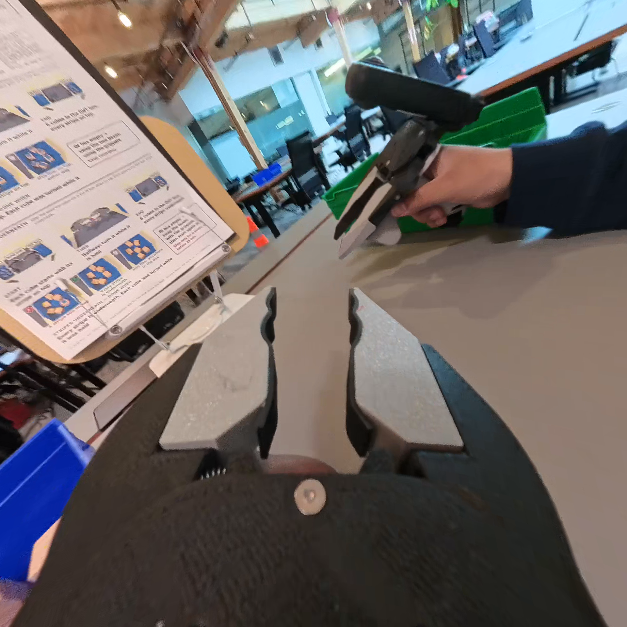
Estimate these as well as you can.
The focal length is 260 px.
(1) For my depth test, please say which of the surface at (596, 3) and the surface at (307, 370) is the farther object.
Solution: The surface at (596, 3)
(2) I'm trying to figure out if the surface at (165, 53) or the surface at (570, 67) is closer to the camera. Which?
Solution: The surface at (570, 67)
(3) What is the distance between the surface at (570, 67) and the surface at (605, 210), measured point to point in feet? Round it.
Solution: 6 feet
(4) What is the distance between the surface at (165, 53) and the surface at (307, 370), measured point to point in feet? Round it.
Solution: 24 feet
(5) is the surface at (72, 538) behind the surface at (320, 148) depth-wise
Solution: Nope
